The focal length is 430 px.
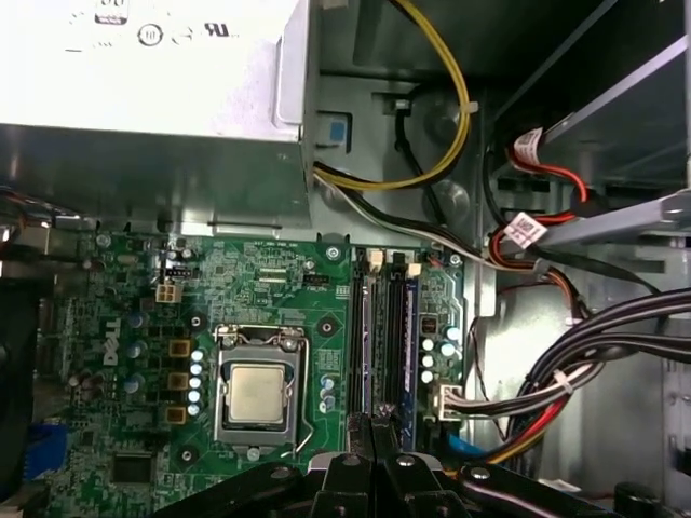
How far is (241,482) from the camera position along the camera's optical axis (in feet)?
0.325

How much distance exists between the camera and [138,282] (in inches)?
9.67

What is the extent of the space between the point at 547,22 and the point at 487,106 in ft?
0.237

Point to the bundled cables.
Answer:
(605, 357)

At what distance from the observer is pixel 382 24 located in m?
0.214

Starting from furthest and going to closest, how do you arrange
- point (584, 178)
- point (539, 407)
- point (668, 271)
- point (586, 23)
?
point (584, 178) > point (668, 271) > point (539, 407) > point (586, 23)

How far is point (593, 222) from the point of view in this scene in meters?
0.155

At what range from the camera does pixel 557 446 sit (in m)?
0.271

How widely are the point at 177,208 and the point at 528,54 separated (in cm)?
20.5

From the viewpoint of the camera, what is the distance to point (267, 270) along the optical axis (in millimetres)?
250

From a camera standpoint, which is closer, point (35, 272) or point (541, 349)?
point (35, 272)

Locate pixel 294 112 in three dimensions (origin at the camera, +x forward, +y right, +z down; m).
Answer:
(0.112, -0.013, -0.040)

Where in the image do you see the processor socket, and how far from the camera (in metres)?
(257, 392), 0.239 metres

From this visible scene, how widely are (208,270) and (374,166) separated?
0.119 metres

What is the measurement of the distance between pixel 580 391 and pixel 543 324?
0.164 ft

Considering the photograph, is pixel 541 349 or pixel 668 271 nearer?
pixel 668 271

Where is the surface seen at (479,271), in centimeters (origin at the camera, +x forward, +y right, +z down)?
(26.2, 8.3, 0.4)

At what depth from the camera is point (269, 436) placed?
23.9 centimetres

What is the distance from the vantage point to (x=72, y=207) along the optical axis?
225mm
